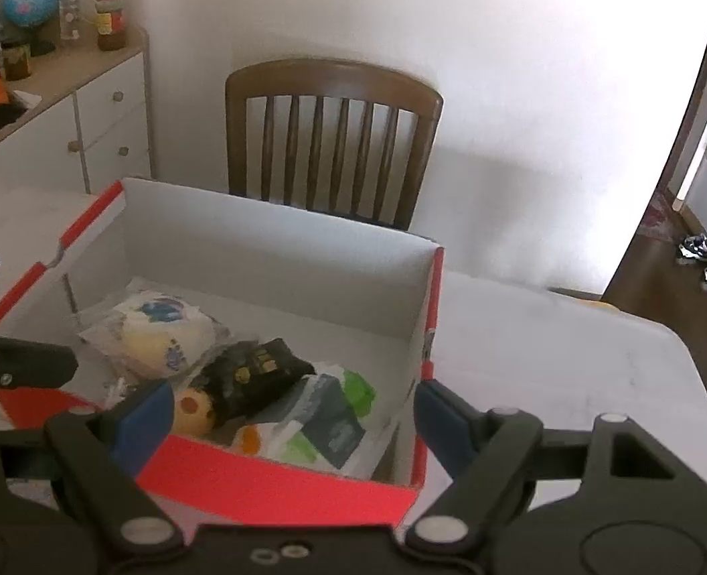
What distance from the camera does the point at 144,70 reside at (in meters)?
1.040

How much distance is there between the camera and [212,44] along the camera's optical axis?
1005 millimetres

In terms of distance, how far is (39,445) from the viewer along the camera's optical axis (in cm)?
7.5

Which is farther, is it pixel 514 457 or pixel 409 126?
pixel 409 126

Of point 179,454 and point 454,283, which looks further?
point 454,283

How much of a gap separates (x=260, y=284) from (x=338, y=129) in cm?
72.8

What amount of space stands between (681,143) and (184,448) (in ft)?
10.568

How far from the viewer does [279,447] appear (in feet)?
0.923

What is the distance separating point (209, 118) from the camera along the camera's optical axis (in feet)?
3.700

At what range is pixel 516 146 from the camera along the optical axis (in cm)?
109.3

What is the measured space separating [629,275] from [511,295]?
6.172 ft

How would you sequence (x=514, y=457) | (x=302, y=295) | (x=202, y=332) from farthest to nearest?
(x=302, y=295) → (x=202, y=332) → (x=514, y=457)

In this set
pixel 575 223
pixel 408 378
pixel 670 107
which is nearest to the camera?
pixel 408 378

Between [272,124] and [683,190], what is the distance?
267.1 centimetres

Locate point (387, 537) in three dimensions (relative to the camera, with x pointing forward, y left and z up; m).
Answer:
(0.058, -0.005, -0.032)

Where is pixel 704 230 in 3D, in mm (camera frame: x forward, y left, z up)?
(2313, -2021, 299)

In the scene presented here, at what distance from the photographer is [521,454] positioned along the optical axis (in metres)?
0.079

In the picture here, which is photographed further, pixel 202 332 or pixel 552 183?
pixel 552 183

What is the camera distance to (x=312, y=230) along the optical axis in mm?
391

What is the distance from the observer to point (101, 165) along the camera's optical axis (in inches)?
37.20

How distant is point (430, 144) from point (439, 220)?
0.251 metres

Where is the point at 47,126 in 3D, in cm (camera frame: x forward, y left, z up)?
(71.3, 52.4, 28.0)

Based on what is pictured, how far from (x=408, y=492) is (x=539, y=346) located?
29.4cm
